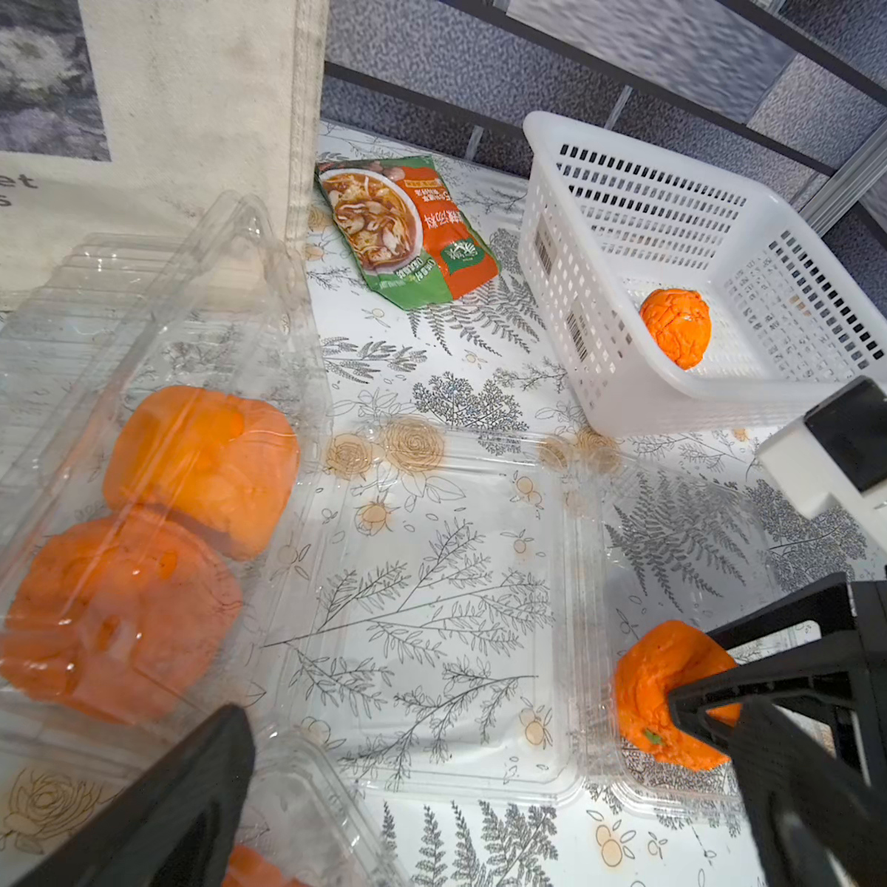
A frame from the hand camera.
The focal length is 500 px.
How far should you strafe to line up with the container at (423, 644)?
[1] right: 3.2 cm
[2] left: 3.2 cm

[2]

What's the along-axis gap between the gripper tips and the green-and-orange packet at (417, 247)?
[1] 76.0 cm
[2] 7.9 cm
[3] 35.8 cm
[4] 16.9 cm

[3]

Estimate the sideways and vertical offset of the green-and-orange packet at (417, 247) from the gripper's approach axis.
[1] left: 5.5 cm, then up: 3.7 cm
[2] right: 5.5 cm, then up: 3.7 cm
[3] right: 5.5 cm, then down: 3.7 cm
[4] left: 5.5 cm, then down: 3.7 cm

[1]

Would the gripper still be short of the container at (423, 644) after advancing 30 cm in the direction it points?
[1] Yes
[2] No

[2]

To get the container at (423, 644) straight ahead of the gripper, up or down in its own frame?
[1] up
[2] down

[2]

